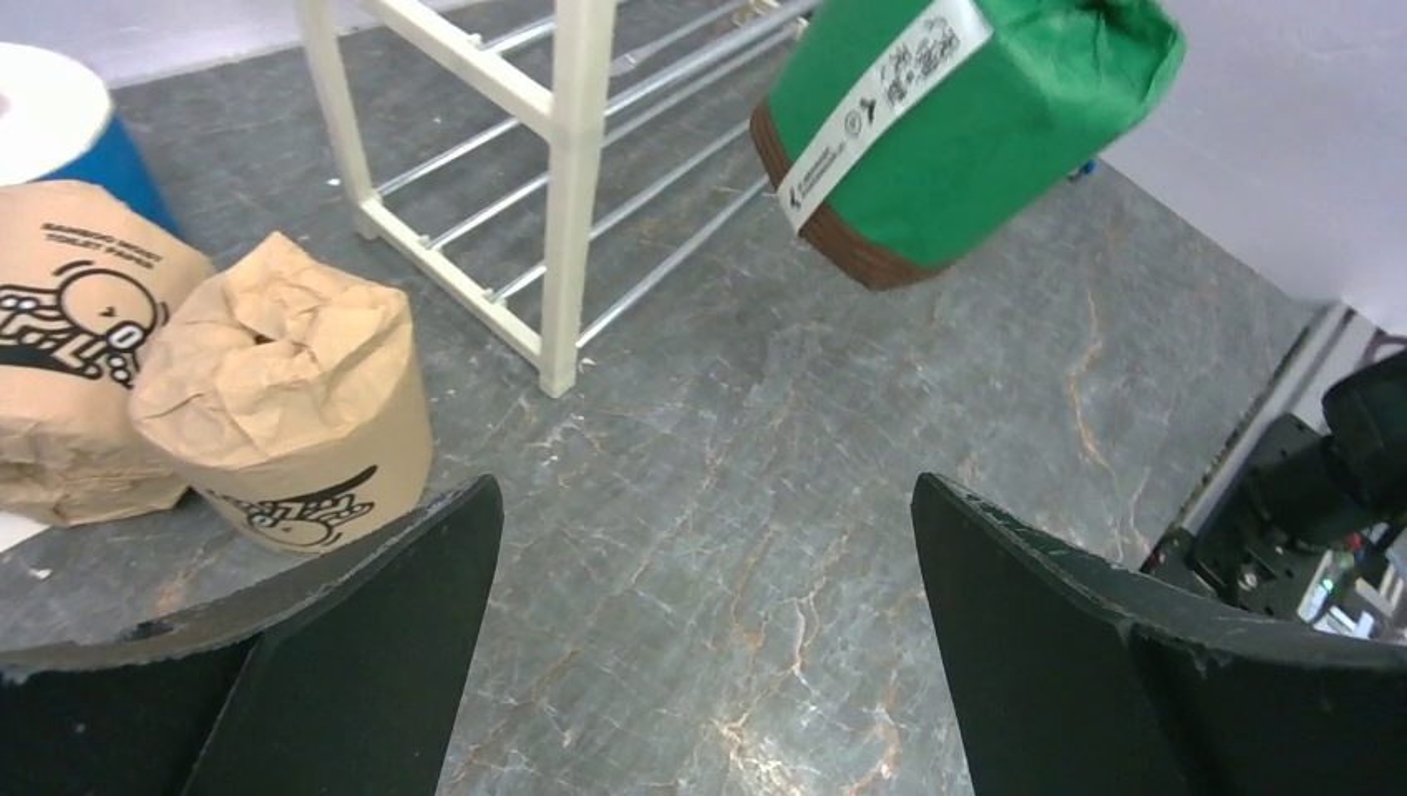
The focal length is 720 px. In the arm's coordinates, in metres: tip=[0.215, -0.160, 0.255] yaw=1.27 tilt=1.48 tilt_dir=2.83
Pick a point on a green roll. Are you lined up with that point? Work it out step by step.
Green roll: at (1062, 65)
Going straight down, the gripper lands at: (618, 718)
Error right in the image ≈ 0.100 m
Error up in the image ≈ 0.131 m
Image right, in the arm's axes = (cos(yaw), sin(yaw)) = (cos(1.27), sin(1.27)) = (0.296, 0.955)
Image up, in the arm's axes = (-sin(yaw), cos(yaw)) = (-0.955, 0.296)
Move = error right × image right + error up × image up = 0.100 × (0.296, 0.955) + 0.131 × (-0.955, 0.296) = (-0.096, 0.134) m
Target = tip + move = (0.215, -0.160) + (-0.096, 0.134) = (0.119, -0.026) m
Length of the move = √((-0.096)² + 0.134²) = 0.165 m
Lined up (within 0.02 m)? 0.165 ≥ 0.02, so no
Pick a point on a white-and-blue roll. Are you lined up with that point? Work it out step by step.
White-and-blue roll: at (65, 141)
Going straight down, the gripper lands at: (618, 718)
Error right in the image ≈ -0.289 m
Error up in the image ≈ 0.227 m
Image right, in the arm's axes = (cos(yaw), sin(yaw)) = (cos(1.27), sin(1.27)) = (0.296, 0.955)
Image up, in the arm's axes = (-sin(yaw), cos(yaw)) = (-0.955, 0.296)
Move = error right × image right + error up × image up = -0.289 × (0.296, 0.955) + 0.227 × (-0.955, 0.296) = (-0.302, -0.209) m
Target = tip + move = (0.215, -0.160) + (-0.302, -0.209) = (-0.087, -0.369) m
Length of the move = √((-0.302)² + (-0.209)²) = 0.367 m
Lined up (within 0.02 m)? 0.367 ≥ 0.02, so no
